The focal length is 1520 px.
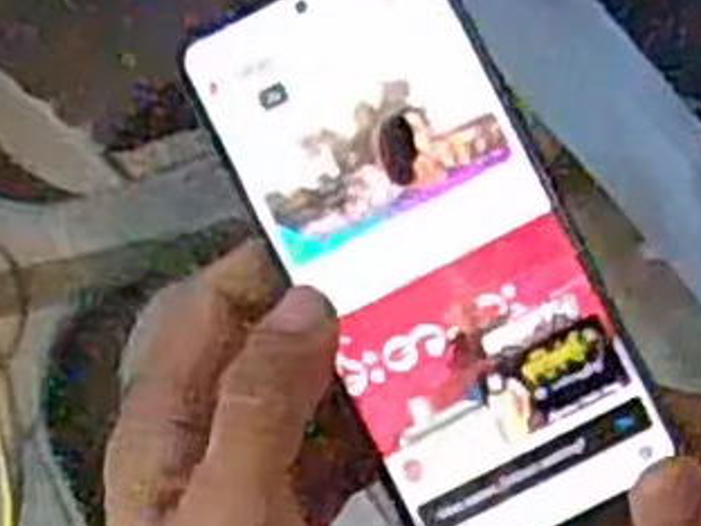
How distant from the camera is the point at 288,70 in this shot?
40.8 centimetres

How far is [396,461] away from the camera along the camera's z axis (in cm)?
40.2

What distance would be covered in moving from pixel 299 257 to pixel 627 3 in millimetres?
263

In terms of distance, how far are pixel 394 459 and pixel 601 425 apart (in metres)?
0.056

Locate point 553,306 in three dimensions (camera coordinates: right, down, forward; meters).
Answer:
(0.054, 0.011, 0.396)

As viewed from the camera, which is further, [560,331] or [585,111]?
[585,111]

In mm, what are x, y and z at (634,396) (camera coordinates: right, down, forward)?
(75, 35, 392)

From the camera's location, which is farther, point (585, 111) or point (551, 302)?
point (585, 111)

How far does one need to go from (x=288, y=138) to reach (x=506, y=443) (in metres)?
0.099

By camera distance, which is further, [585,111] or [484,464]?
[585,111]

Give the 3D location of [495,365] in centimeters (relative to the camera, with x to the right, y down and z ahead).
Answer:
(3.8, 2.7, 39.8)

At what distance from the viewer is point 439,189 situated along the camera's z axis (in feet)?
1.320

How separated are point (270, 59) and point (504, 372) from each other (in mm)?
103

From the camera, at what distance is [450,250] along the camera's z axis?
1.316ft

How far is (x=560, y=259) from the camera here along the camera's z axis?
0.397m

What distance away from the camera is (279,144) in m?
0.409

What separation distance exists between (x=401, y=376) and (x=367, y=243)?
3.6cm

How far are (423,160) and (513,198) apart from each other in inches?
1.02

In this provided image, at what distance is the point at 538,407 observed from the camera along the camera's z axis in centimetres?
39.7

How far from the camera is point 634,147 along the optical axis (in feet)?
1.933

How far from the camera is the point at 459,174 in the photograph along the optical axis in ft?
1.316
